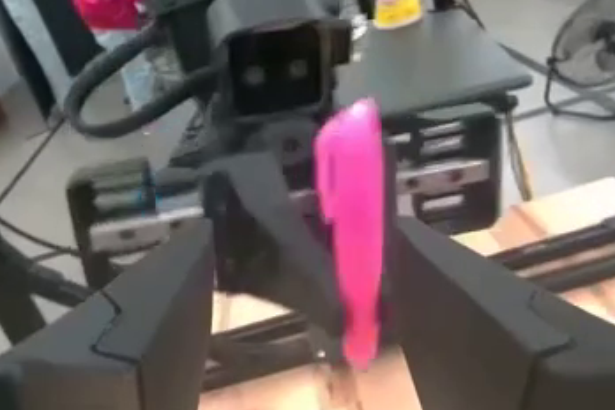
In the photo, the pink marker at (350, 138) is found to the right of the gripper.
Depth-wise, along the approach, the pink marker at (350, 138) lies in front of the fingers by 4cm.
